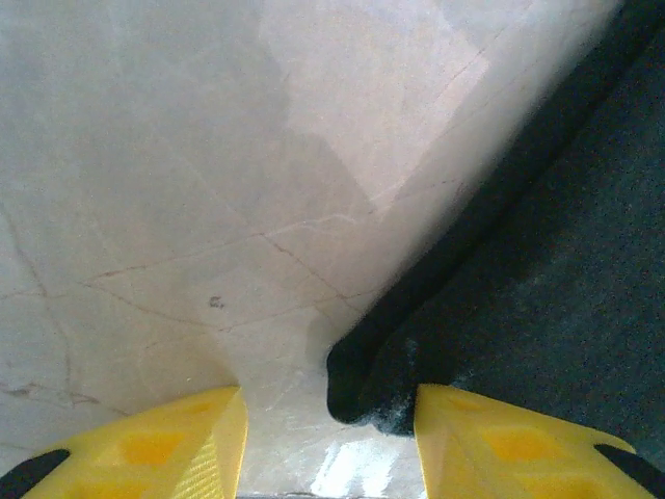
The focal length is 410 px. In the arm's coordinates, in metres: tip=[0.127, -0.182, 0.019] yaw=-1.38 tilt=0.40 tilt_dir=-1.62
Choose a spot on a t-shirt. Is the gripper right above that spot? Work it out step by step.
T-shirt: pixel (540, 291)
Spot straight below the gripper: (324, 393)
Error right in the picture ≈ 0.048 m
Error up in the picture ≈ 0.023 m
Picture right, in the arm's axes = (cos(yaw), sin(yaw)) = (cos(-1.38), sin(-1.38)) = (0.190, -0.982)
Picture up, in the arm's axes = (-sin(yaw), cos(yaw)) = (0.982, 0.190)
Move = error right × picture right + error up × picture up = 0.048 × (0.190, -0.982) + 0.023 × (0.982, 0.190) = (0.032, -0.043) m
New position = tip + move = (0.127, -0.182) + (0.032, -0.043) = (0.159, -0.225) m
Distance to move = √(0.032² + (-0.043)²) = 0.054 m
Lined up (within 0.02 m)? 0.054 ≥ 0.02, so no
